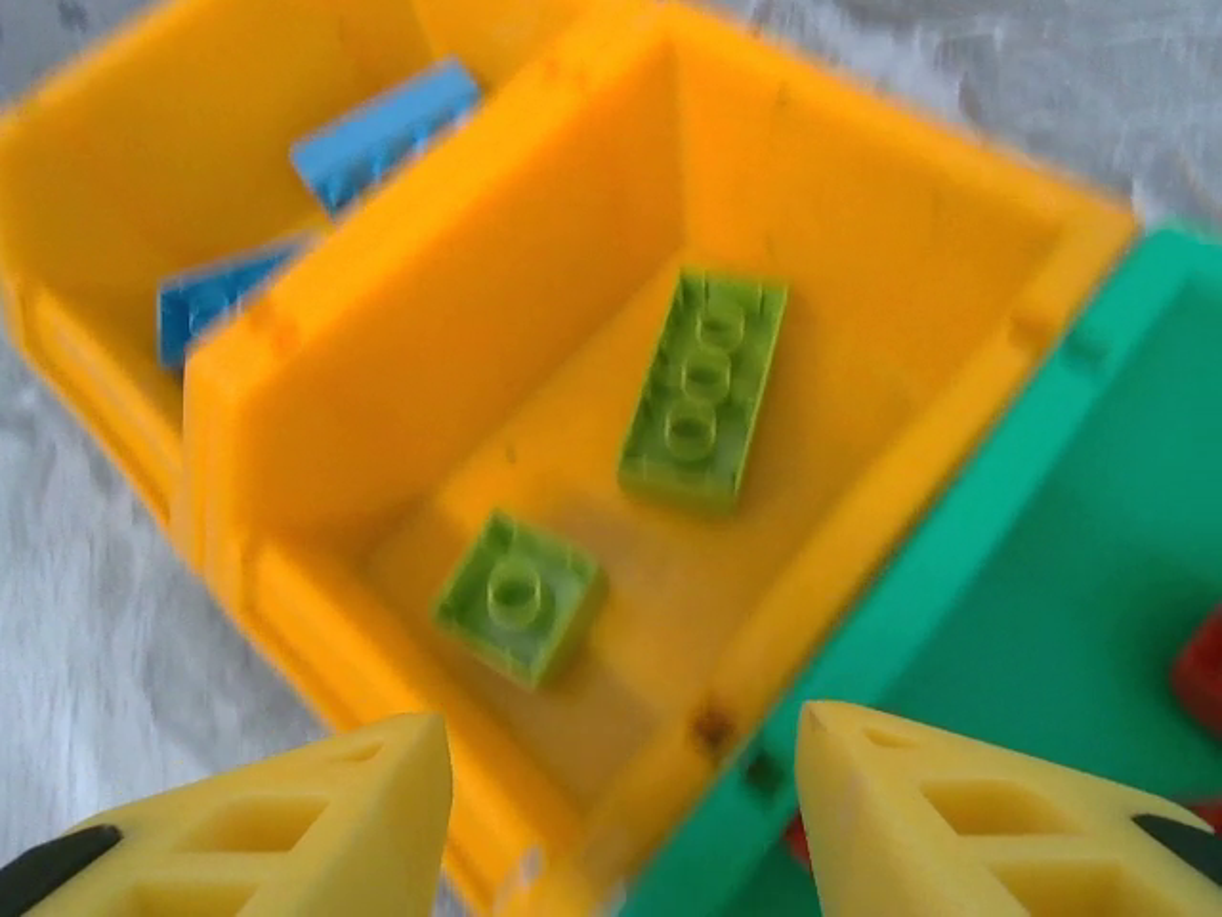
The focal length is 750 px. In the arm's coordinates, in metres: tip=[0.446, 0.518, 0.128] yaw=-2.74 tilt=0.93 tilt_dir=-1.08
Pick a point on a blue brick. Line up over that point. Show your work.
Blue brick: pixel (350, 157)
Going straight down, the gripper lands at: (638, 758)
Offset right in the picture ≈ -0.089 m
Offset up in the picture ≈ 0.181 m
Picture right, in the arm's axes = (cos(yaw), sin(yaw)) = (cos(-2.74), sin(-2.74)) = (-0.920, -0.391)
Picture up, in the arm's axes = (-sin(yaw), cos(yaw)) = (0.391, -0.920)
Move = offset right × picture right + offset up × picture up = -0.089 × (-0.920, -0.391) + 0.181 × (0.391, -0.920) = (0.153, -0.132) m
New position = tip + move = (0.446, 0.518) + (0.153, -0.132) = (0.599, 0.386) m
Length of the move = √(0.153² + (-0.132)²) = 0.202 m
Lined up already (within 0.02 m)? 0.202 ≥ 0.02, so no
